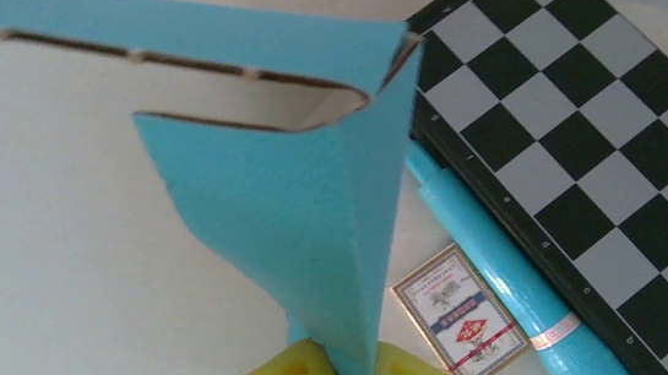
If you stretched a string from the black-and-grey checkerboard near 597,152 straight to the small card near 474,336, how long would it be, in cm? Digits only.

15.8

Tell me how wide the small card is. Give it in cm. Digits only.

5.7

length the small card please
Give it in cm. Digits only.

8.7

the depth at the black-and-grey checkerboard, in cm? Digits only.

34.3

